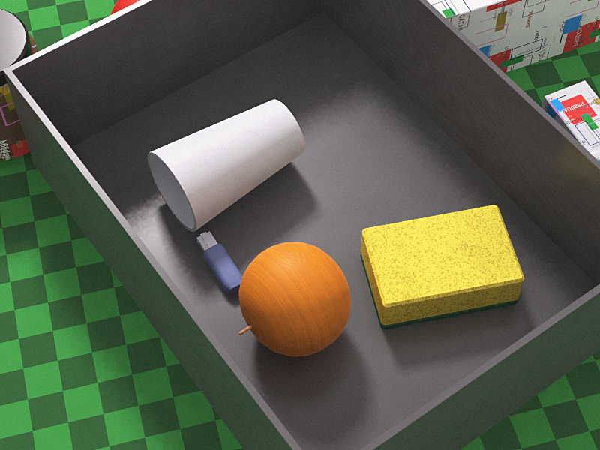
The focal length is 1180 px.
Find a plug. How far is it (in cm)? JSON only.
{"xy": [220, 263], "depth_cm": 90.9}
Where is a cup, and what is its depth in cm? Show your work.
Position in the image: (224, 162)
Edges: (163, 197), (290, 113)
Size in the image = √((290 − 163)² + (197 − 113)²) = 152 px
Real size ≈ 12.4 cm
Distance from the camera = focal length × real size / size in the image = 1180 × 12.4 / 152 = 96.3 cm
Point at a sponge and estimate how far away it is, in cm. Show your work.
Position in the image: (440, 266)
Edges: (367, 280), (514, 252)
Size in the image = √((514 − 367)² + (280 − 252)²) = 150 px
Real size ≈ 11.2 cm
Distance from the camera = focal length × real size / size in the image = 1180 × 11.2 / 150 = 88.1 cm
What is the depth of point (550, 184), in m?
0.892
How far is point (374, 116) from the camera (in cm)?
100.3
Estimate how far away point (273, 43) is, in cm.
104.9
